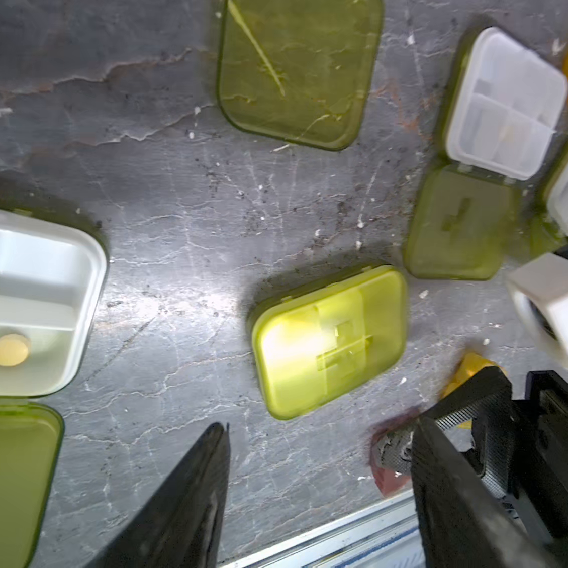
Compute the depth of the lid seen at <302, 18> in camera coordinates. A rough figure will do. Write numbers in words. Fourteen centimetres
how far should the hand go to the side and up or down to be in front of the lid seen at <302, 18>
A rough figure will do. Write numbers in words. Left: one centimetre; up: eleven centimetres
